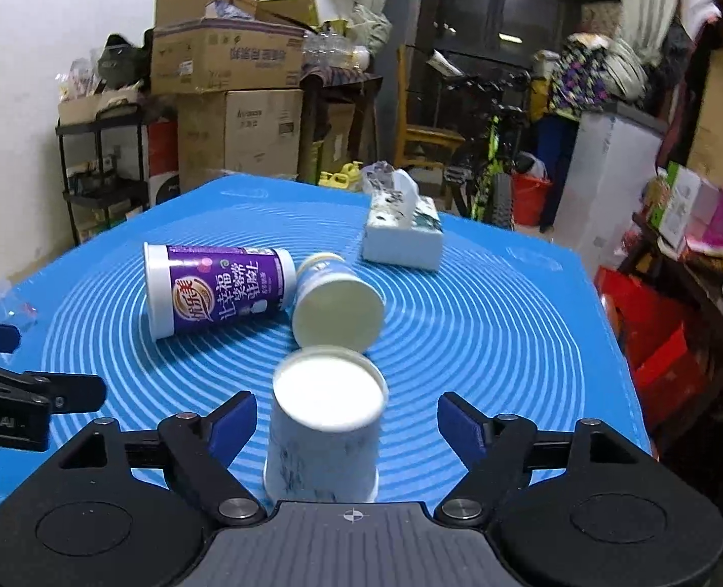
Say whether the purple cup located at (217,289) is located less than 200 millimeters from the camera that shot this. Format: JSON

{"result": false}

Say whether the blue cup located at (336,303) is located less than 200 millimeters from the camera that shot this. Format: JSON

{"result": false}

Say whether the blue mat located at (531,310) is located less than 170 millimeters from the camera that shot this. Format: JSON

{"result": false}

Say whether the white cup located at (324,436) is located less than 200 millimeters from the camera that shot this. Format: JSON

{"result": true}

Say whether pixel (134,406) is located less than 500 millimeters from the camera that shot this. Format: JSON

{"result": true}

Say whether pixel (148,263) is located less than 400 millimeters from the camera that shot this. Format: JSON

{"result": true}

